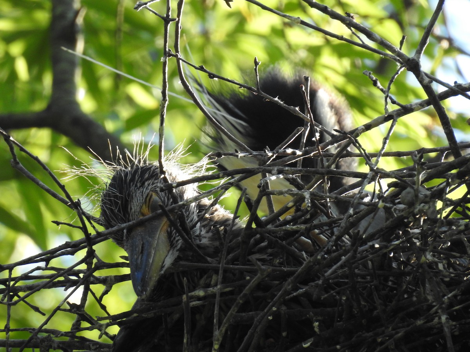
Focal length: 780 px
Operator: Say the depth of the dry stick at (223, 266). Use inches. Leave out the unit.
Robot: 24.4
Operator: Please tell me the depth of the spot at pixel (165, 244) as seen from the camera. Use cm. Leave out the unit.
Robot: 69.5
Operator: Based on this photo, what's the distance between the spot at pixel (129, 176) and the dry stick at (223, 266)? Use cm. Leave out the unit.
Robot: 20.2
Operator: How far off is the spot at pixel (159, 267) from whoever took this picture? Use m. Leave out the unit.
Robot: 0.688
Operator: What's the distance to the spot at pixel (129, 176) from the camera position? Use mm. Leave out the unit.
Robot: 782
